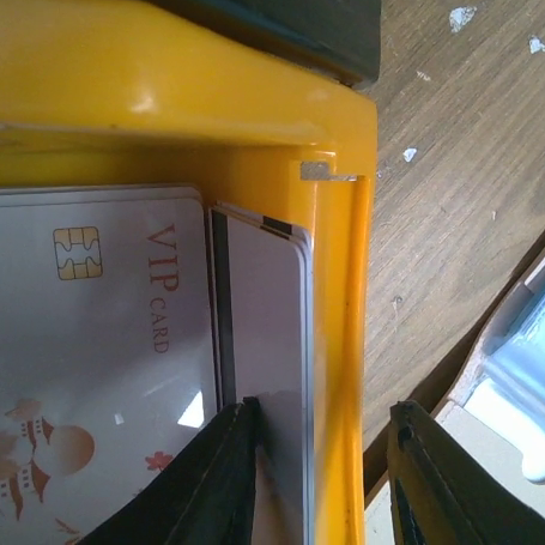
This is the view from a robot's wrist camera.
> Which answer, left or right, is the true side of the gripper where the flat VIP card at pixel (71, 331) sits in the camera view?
Left.
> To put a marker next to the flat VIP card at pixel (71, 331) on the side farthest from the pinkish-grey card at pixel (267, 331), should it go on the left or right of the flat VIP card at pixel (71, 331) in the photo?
Left.
